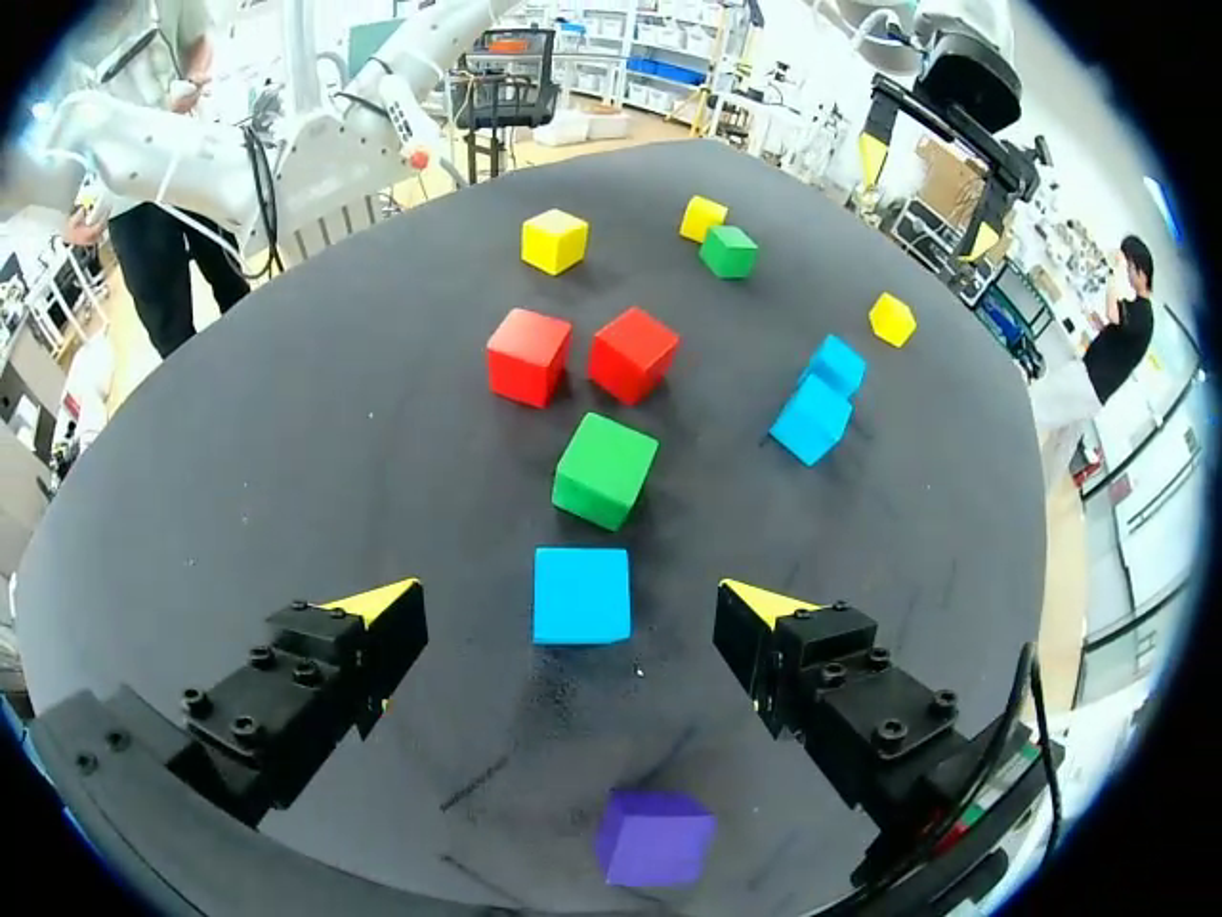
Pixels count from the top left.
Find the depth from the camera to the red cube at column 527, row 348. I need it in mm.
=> 168mm.
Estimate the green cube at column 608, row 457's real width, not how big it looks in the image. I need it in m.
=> Somewhere near 0.030m.
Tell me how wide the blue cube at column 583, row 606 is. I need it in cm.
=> Roughly 2.9cm.
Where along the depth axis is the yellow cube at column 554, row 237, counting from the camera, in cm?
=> Close to 22.1cm.
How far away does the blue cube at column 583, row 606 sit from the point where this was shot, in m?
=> Close to 0.118m.
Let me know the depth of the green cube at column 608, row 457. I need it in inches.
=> About 5.8in from the camera.
